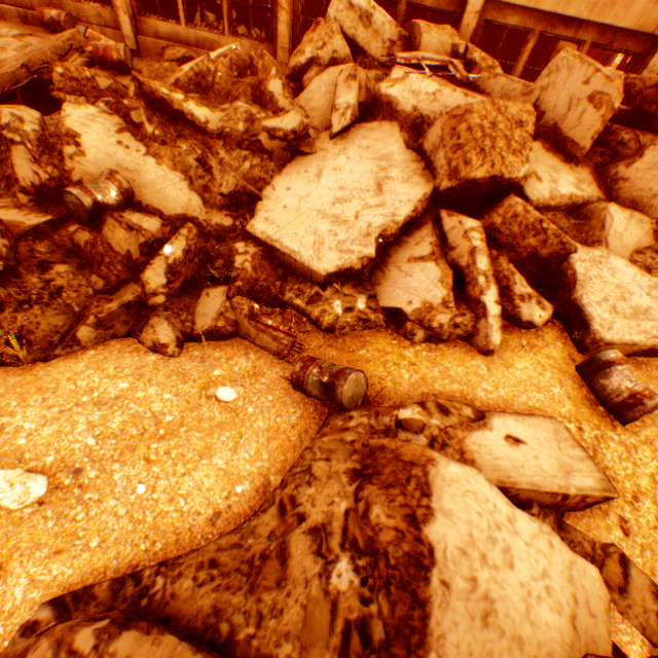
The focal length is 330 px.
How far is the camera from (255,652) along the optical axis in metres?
2.30

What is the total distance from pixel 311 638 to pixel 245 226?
579cm

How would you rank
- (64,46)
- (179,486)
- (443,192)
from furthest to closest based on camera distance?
(64,46) > (443,192) > (179,486)

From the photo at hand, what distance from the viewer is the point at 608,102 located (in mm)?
5734

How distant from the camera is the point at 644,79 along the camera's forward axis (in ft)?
22.5

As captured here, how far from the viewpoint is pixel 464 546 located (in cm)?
243

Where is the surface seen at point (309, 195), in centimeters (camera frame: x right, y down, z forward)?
(-35, -243, 602)

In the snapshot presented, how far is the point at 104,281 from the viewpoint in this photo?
5.11 meters

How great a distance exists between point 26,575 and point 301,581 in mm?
2415

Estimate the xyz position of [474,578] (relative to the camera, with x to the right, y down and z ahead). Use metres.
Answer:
(1.03, 1.77, 2.34)

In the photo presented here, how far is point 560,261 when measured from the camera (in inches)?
213

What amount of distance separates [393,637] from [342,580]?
18.7 inches

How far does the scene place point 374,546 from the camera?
8.67 feet

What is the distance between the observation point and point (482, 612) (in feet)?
7.34

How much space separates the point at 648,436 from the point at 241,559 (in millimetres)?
5030

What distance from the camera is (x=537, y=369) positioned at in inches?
183

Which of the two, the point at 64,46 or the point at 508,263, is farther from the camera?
the point at 64,46

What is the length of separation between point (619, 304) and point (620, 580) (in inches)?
138

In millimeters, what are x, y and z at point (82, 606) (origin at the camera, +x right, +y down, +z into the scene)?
(-2047, 2303, 2734)

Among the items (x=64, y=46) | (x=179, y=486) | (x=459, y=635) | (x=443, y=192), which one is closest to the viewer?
(x=459, y=635)

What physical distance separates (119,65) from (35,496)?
11.3 metres

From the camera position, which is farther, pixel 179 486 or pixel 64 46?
pixel 64 46

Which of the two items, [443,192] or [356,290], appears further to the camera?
[443,192]
